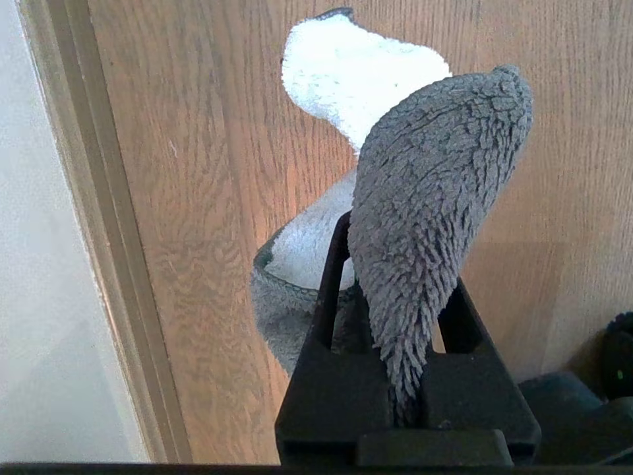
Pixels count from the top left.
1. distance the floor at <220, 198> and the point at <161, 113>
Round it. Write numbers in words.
ten centimetres
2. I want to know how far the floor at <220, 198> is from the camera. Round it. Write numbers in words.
forty-eight centimetres
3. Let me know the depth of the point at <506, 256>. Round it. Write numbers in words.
forty-nine centimetres
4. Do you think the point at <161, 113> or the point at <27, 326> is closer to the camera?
the point at <27, 326>
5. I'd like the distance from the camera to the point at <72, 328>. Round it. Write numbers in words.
forty-two centimetres
